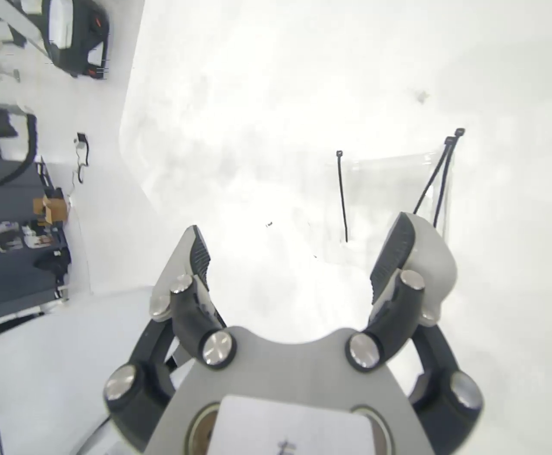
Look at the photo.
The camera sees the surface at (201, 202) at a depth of 33.9 cm.
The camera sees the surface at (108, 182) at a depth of 239.0 cm.
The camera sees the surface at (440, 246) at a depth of 7.9 cm.
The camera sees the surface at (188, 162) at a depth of 34.3 cm.
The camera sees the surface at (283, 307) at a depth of 26.6 cm.
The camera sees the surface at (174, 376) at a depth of 36.8 cm.
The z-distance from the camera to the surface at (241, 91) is 26.3 cm.
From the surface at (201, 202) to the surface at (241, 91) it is 18.9 cm.
